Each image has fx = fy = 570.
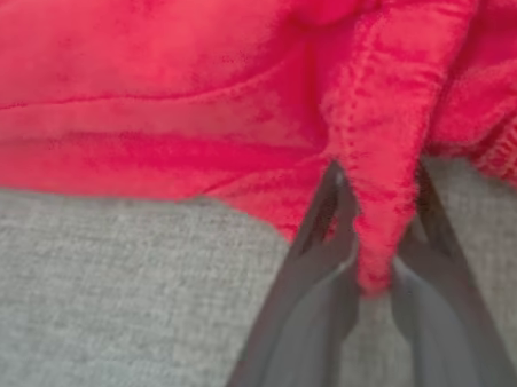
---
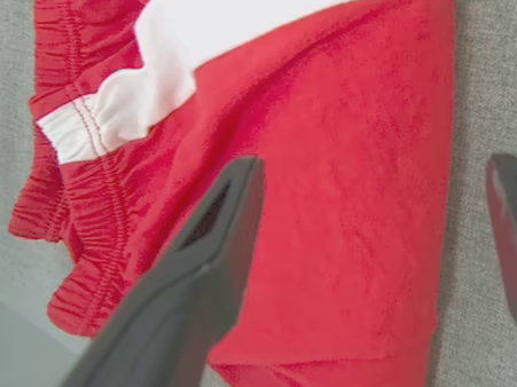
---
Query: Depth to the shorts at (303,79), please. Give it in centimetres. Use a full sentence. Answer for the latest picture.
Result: Seen from the camera, the shorts at (303,79) lies at a depth of 16.2 centimetres.
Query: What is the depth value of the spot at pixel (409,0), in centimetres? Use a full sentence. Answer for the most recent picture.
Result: The spot at pixel (409,0) sits 14.6 centimetres from the camera.
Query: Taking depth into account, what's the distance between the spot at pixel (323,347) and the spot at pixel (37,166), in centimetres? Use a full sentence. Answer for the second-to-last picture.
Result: The distance separating the spot at pixel (323,347) and the spot at pixel (37,166) is roughly 8.5 centimetres.
